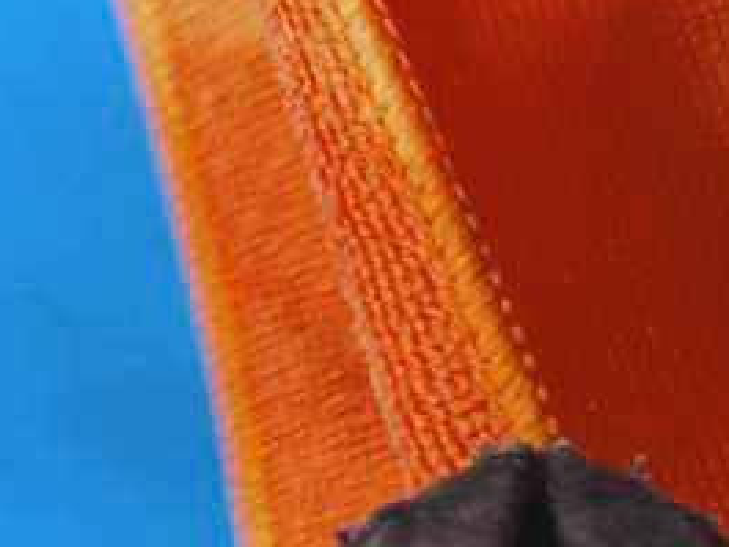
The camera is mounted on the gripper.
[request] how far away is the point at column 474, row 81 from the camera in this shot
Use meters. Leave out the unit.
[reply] 0.214
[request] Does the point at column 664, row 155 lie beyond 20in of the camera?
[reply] no
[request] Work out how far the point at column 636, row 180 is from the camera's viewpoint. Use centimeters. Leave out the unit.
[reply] 20.6
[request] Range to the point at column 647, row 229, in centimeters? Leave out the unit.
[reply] 20.5
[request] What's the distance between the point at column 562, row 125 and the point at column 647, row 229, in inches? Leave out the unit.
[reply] 0.7
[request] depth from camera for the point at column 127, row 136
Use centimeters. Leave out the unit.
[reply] 23.2
